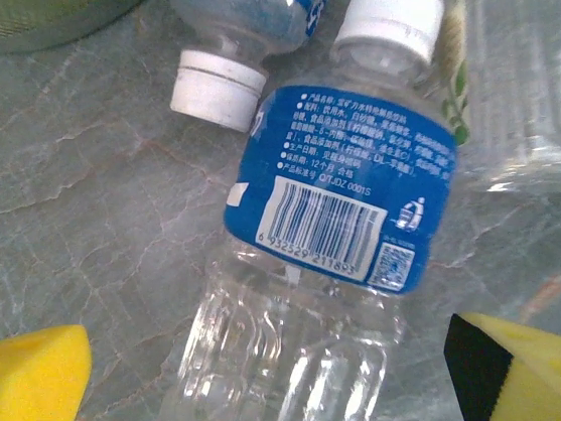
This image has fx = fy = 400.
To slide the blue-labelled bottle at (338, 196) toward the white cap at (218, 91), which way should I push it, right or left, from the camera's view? left
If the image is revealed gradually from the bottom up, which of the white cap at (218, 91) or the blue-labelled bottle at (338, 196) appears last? the white cap
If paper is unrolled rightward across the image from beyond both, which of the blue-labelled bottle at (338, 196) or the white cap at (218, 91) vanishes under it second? the blue-labelled bottle
